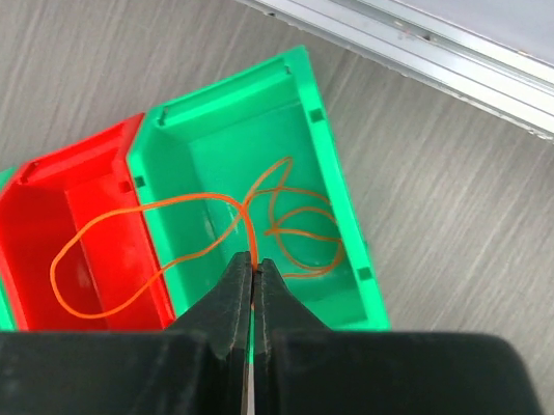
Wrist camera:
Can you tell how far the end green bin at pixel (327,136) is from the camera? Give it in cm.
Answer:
21.8 centimetres.
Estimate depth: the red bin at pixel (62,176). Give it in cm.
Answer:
Close to 30.6 centimetres.
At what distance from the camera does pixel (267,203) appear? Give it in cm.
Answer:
It's roughly 30.5 centimetres from the lens.
